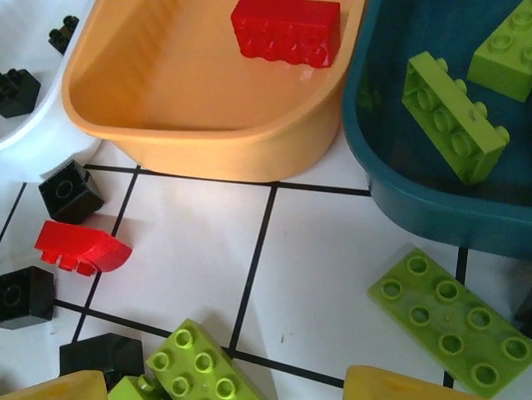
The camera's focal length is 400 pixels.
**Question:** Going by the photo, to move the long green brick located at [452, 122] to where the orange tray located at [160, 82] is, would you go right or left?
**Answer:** left

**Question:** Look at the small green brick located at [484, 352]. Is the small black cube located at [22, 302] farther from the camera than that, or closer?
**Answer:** farther

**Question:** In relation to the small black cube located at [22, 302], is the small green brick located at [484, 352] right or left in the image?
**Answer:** right

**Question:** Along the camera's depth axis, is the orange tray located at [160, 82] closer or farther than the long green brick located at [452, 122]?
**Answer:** farther

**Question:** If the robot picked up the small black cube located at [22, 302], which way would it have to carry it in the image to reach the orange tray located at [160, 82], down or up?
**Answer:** up

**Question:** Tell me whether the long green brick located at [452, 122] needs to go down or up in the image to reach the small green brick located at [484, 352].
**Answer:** down

